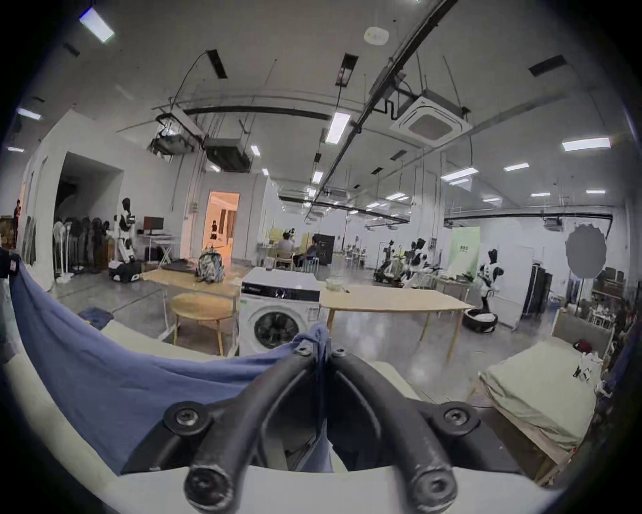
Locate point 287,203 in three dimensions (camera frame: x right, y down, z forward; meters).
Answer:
(-1.508, -2.399, 8.231)

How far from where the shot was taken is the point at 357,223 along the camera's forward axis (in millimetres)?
7937

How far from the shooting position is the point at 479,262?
11.623 ft

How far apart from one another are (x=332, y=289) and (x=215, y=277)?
42.49 inches

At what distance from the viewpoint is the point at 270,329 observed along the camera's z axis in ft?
4.480

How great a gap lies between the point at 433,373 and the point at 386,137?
6.977 m

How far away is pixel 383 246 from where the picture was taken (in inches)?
286.61

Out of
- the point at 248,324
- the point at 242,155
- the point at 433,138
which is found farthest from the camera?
the point at 242,155

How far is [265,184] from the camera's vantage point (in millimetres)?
5894

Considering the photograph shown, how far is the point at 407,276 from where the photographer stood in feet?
13.698

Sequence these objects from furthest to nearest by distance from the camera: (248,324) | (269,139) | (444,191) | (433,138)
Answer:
(269,139) → (444,191) → (433,138) → (248,324)

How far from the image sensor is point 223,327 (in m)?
1.925

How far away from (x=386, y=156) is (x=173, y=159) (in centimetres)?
816.6

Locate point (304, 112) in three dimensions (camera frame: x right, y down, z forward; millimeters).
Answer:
(-335, -2868, 3055)

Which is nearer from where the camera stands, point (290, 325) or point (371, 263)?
point (290, 325)

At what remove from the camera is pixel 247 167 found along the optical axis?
5.525m

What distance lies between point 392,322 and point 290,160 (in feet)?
26.926

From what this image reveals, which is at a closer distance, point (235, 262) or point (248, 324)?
point (248, 324)

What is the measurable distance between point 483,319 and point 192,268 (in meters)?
4.428

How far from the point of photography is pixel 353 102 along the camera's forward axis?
3278mm

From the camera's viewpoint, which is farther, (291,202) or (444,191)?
(291,202)

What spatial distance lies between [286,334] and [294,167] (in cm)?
864.0

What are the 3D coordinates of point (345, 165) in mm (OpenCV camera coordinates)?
(1127, -4242, 8153)
